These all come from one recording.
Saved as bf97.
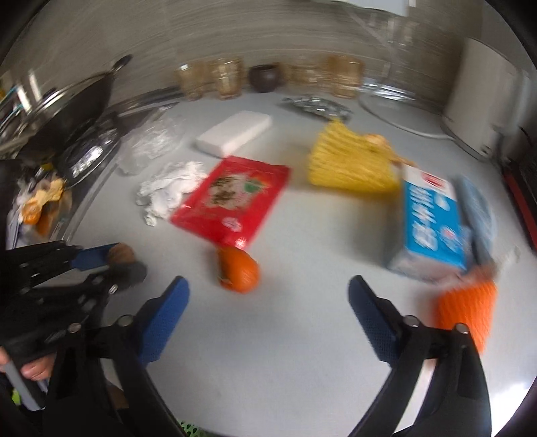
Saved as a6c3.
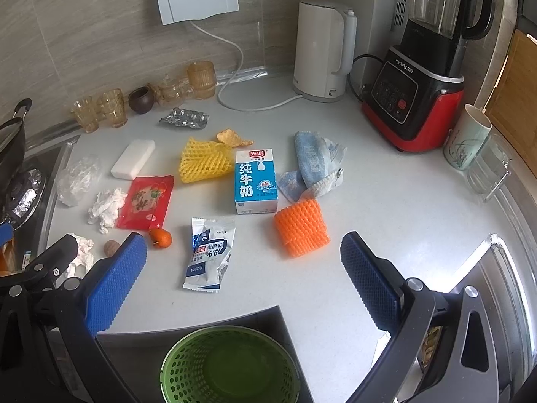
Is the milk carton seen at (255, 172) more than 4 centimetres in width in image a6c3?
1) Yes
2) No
1)
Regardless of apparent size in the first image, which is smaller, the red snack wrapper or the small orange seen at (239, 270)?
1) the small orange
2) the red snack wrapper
1)
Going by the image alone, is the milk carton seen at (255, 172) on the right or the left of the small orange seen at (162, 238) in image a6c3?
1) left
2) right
2)
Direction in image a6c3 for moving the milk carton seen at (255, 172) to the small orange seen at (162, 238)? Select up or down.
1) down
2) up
1)
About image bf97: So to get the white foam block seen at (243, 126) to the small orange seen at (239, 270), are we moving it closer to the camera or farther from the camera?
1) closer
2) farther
1)
